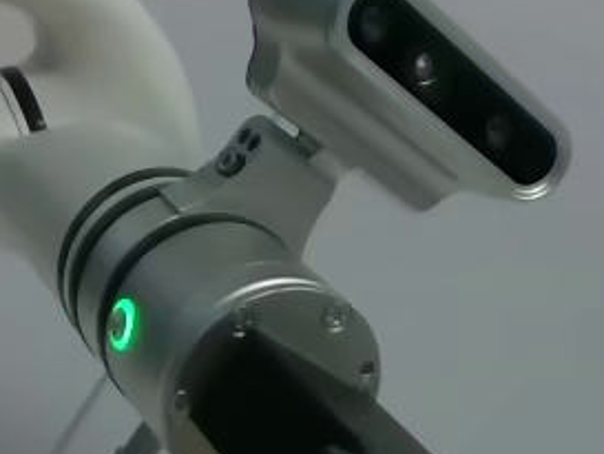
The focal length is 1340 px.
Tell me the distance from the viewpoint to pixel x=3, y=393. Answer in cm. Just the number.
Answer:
80.3
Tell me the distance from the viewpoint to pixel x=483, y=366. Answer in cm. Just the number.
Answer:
84.9
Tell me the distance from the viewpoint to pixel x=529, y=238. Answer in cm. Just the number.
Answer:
83.8
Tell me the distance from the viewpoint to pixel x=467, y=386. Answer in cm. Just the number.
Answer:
85.0
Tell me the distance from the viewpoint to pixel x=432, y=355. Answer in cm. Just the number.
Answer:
84.3
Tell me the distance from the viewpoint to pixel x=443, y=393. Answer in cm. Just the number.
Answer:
84.9
